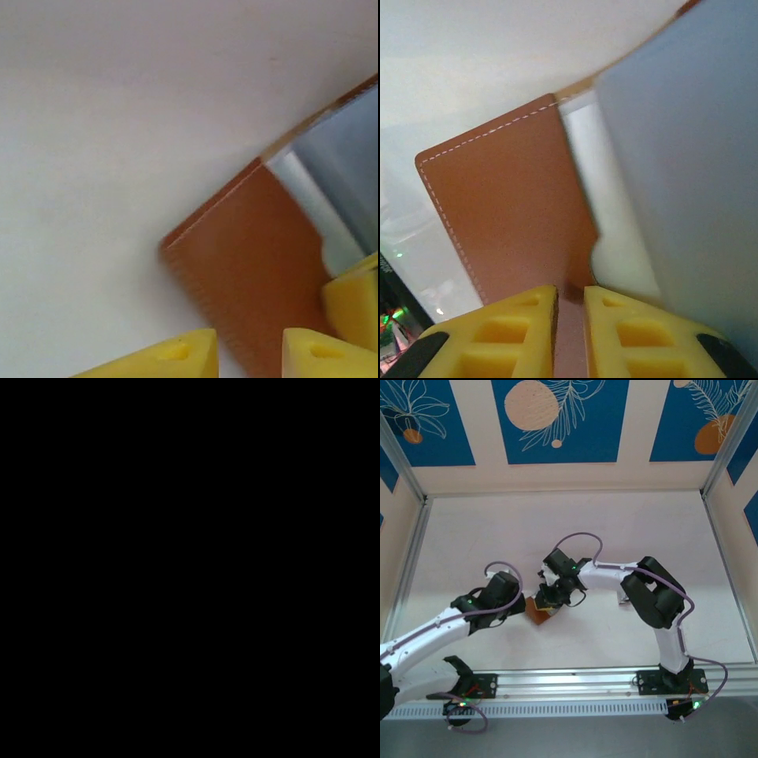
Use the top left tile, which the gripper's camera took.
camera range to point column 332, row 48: 19 cm
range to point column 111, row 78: 17 cm
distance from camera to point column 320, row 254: 18 cm
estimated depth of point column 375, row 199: 19 cm
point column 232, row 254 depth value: 17 cm
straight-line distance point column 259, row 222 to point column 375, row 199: 6 cm
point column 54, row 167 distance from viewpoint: 16 cm
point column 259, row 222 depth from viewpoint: 17 cm
